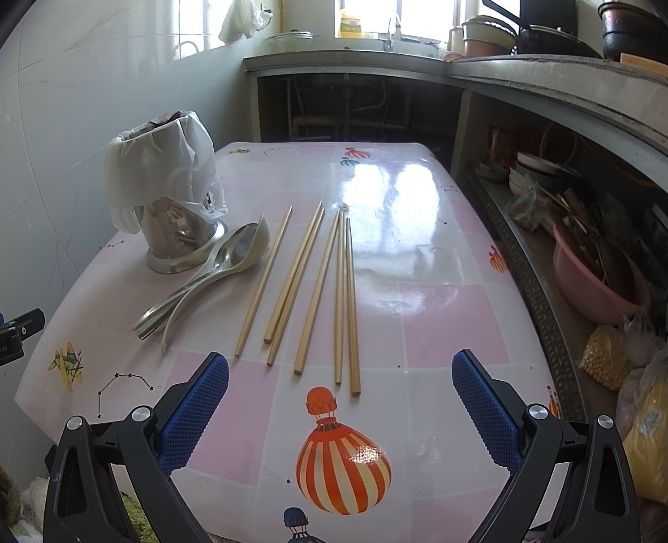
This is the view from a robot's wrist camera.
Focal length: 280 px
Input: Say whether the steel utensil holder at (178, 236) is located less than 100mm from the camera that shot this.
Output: no
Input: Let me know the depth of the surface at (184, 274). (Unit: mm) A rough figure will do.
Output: 286mm
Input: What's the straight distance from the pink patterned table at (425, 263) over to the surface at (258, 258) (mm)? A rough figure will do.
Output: 179mm
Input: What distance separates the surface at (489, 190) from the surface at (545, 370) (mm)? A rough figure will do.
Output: 707mm
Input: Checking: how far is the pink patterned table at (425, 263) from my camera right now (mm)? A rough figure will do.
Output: 294mm
